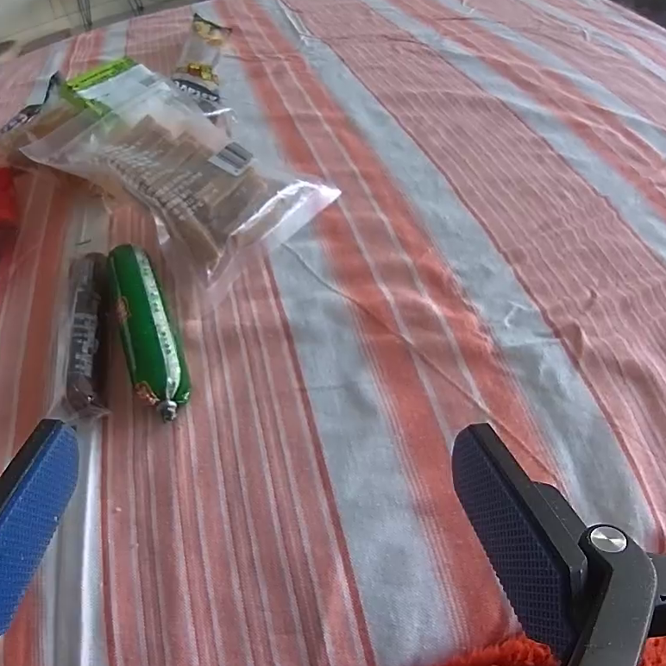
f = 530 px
**Question:** Judging by the image, how wide do you think the green sausage is? Give it in cm.
**Answer:** approximately 2.3 cm

